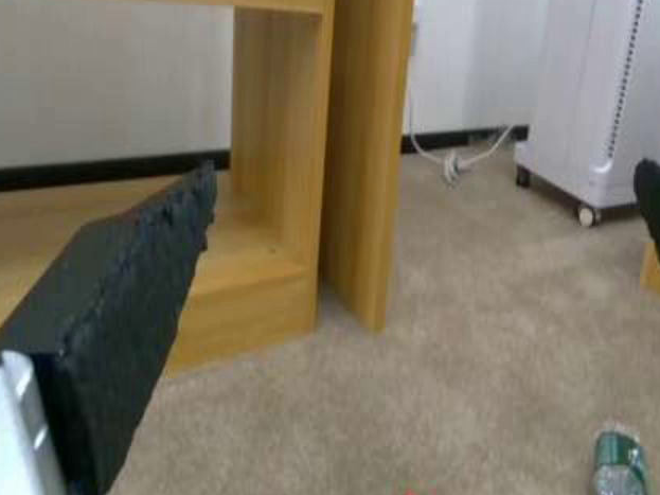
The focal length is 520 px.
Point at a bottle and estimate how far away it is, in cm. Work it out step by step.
Position in the image: (619, 474)
Endpoints: (591, 476), (647, 470)
Size in pixels = √((647 - 591)² + (476 - 470)²) = 56 px
True size ≈ 7.4 cm
Depth = focal length × true size / size in pixels = 520 × 7.4 / 56 = 68.7 cm
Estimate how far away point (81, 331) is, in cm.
7.6
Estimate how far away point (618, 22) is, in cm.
131.9
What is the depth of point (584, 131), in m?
1.43
